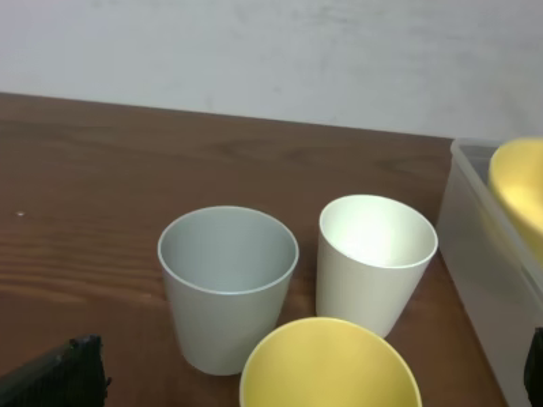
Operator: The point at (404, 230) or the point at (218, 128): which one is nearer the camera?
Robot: the point at (404, 230)
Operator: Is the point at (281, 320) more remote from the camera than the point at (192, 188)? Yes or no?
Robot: no
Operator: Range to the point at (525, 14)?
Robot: approx. 510 millimetres
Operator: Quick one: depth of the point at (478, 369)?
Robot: approx. 294 millimetres
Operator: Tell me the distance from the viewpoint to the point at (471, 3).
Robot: approx. 507 millimetres
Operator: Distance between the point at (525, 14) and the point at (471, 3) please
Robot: approx. 72 millimetres
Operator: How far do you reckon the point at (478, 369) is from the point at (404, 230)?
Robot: approx. 108 millimetres
